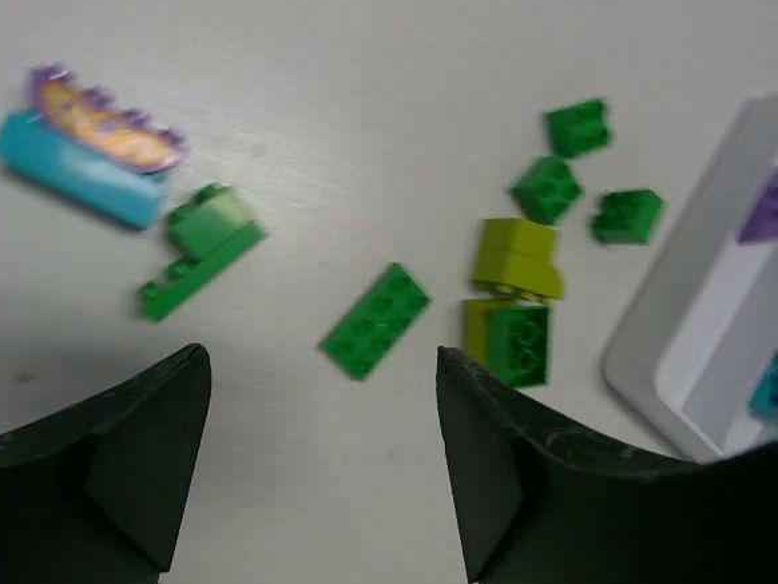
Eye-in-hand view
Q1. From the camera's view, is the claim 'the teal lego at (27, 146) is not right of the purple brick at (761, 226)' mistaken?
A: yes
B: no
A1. B

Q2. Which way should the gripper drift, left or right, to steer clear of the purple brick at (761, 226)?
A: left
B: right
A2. A

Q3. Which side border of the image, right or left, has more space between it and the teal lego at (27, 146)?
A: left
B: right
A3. B

